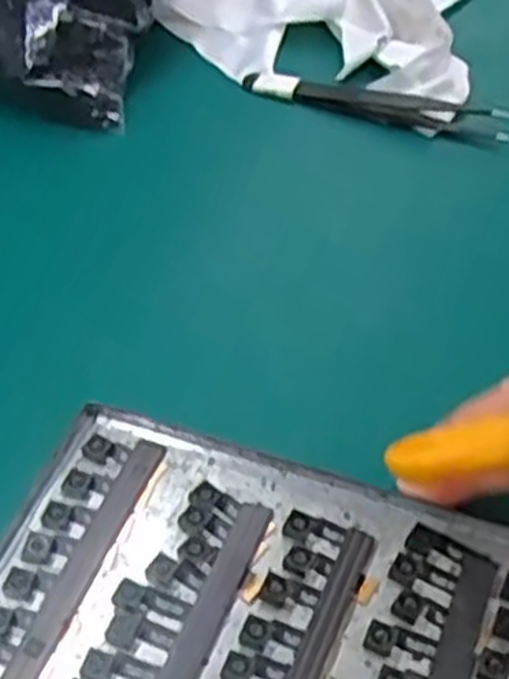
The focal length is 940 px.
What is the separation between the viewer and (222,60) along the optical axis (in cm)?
46.9

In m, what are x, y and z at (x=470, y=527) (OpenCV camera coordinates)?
(0.067, 0.059, 0.293)

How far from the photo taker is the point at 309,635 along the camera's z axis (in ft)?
0.89

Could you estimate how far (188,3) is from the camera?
48.9cm

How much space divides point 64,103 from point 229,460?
20.1 cm

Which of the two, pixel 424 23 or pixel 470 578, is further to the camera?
pixel 424 23

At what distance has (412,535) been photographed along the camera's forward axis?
0.955 feet

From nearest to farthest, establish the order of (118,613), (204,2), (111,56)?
(118,613), (111,56), (204,2)

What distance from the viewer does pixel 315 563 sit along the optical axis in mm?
287

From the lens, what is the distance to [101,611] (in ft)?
0.91

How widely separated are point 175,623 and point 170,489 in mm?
48

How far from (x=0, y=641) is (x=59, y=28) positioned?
0.27 meters

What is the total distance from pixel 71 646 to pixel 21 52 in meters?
0.27

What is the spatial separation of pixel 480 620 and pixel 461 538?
2.7cm

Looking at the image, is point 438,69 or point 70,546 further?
point 438,69

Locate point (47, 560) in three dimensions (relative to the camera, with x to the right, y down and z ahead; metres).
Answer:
(-0.065, 0.069, 0.290)

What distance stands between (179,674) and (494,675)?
0.09m

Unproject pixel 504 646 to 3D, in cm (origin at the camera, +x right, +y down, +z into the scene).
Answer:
(7.3, 8.9, 26.9)

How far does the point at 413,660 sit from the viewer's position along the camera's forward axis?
0.27 m

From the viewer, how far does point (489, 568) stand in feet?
0.93

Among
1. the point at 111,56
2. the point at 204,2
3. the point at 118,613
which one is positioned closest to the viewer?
the point at 118,613

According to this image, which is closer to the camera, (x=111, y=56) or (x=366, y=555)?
(x=366, y=555)

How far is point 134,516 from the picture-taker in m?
0.30
